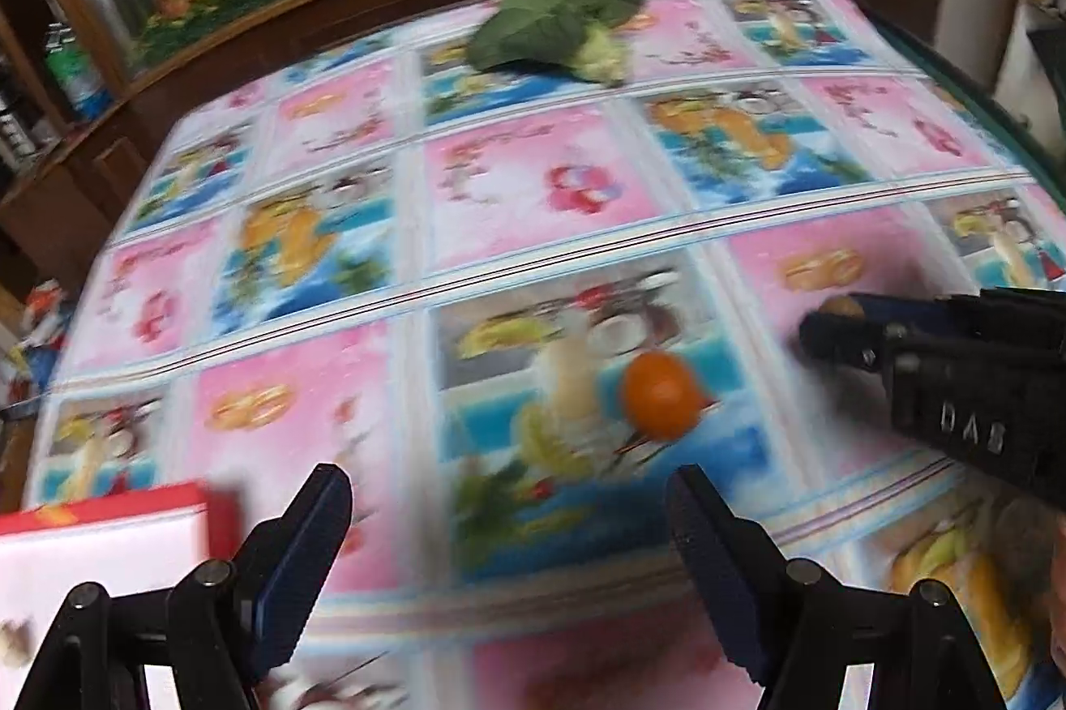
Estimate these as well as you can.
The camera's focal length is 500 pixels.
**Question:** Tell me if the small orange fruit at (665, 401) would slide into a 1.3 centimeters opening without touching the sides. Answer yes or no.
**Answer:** No.

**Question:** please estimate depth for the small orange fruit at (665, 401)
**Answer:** 16.0 centimeters, roughly.

